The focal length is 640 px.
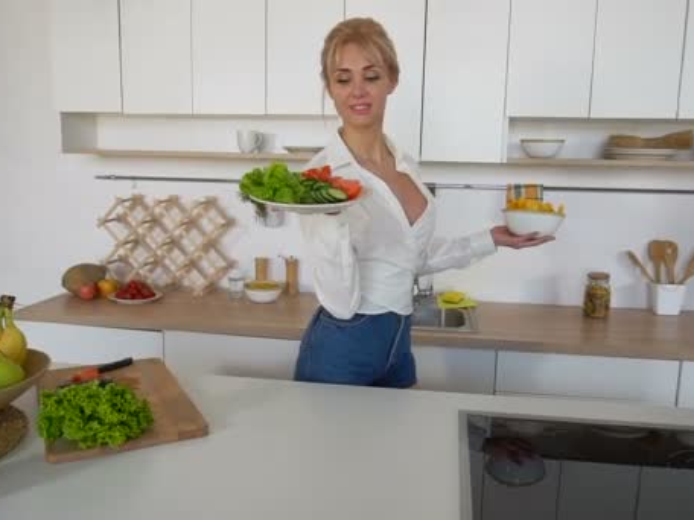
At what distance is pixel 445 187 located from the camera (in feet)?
7.60

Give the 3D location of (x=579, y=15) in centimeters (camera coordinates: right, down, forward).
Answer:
(70, -73, 191)

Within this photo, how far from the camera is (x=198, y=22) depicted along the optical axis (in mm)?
2068

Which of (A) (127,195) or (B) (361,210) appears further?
(A) (127,195)

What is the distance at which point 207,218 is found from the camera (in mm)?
2447

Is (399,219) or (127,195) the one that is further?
(127,195)

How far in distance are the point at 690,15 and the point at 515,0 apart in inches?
20.0

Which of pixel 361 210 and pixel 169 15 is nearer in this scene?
pixel 361 210

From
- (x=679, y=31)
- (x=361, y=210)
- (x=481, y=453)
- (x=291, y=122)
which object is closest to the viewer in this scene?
(x=481, y=453)

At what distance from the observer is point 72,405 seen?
90cm

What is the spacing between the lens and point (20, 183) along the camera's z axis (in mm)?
2572

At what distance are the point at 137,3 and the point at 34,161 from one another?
86 cm

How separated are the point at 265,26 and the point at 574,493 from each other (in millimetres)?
1680

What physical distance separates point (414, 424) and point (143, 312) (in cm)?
133

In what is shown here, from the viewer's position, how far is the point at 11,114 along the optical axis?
8.29 ft

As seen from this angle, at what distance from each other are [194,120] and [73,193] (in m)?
0.59

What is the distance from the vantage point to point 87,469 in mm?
871

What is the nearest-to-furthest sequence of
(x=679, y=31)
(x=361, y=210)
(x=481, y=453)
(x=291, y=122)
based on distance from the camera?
(x=481, y=453), (x=361, y=210), (x=679, y=31), (x=291, y=122)

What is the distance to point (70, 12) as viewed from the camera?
84.1 inches

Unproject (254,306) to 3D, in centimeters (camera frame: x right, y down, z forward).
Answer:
(-32, 16, 221)

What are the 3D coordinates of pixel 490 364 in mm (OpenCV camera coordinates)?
(421, 305, 1857)

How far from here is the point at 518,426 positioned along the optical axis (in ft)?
3.46

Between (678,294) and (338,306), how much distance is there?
142 centimetres
